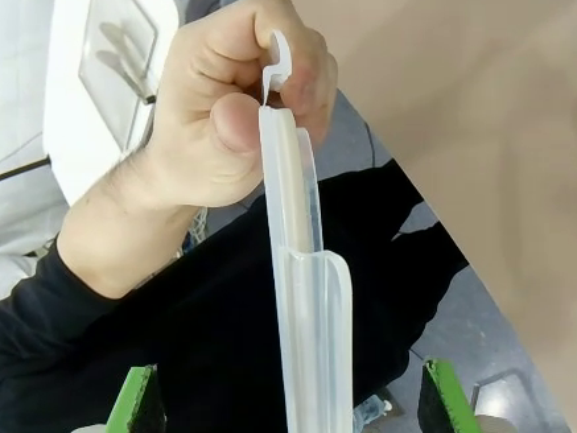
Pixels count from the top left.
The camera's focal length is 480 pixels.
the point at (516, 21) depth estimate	415 mm
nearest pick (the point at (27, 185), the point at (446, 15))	The point at (446, 15)
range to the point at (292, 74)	204 mm
